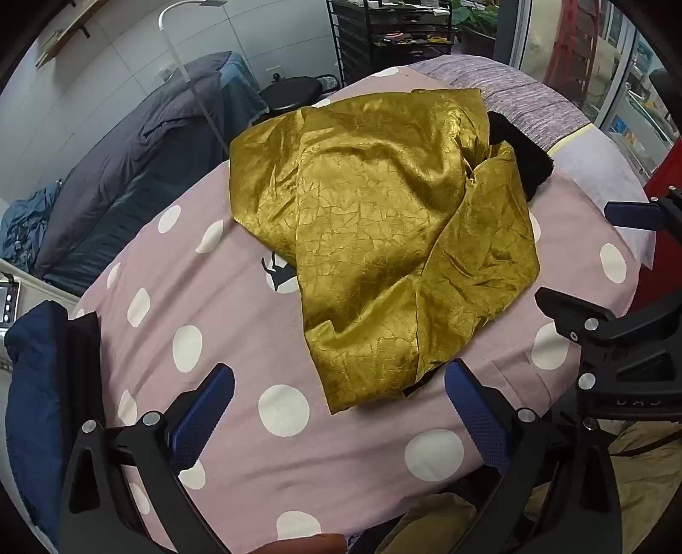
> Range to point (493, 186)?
22.5 centimetres
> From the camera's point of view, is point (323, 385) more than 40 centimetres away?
no
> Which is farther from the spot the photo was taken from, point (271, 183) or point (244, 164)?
point (244, 164)
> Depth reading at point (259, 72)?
105.9 centimetres
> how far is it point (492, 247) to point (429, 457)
24.5 centimetres
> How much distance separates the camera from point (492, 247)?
24.1 centimetres
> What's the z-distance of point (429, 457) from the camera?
23.9 centimetres
